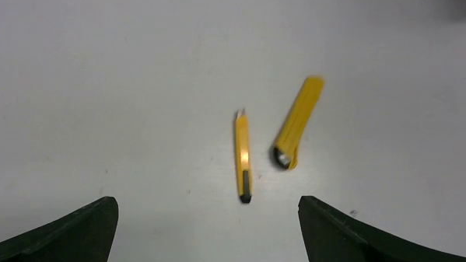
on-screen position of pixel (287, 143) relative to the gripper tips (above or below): above
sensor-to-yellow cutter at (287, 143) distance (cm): 35.3
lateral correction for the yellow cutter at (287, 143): right
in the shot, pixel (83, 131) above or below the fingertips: above
